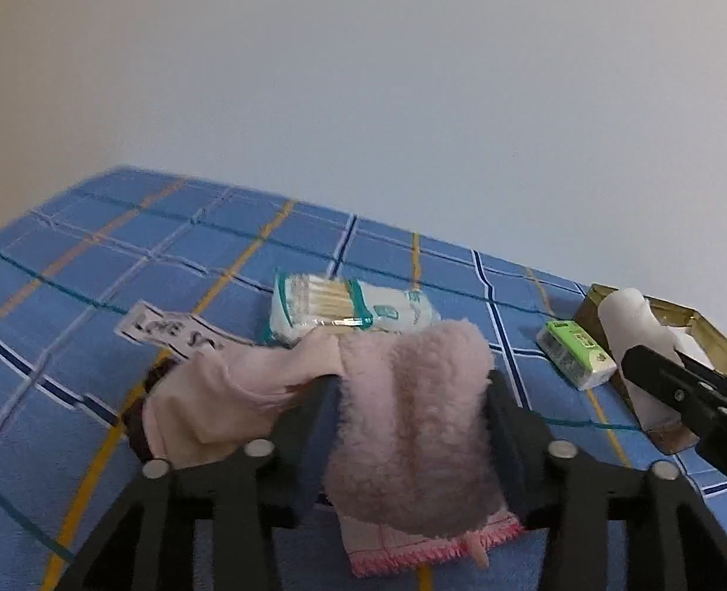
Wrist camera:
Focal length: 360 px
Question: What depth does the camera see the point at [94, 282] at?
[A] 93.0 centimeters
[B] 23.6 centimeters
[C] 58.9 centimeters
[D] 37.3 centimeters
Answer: [B] 23.6 centimeters

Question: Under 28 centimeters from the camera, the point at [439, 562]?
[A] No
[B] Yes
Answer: [B] Yes

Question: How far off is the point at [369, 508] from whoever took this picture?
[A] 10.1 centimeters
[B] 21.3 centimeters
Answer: [A] 10.1 centimeters

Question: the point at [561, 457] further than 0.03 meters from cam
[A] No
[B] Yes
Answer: [B] Yes

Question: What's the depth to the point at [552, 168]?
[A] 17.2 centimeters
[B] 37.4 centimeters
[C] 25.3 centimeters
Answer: [B] 37.4 centimeters

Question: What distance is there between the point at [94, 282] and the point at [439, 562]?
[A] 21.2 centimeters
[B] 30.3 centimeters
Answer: [B] 30.3 centimeters

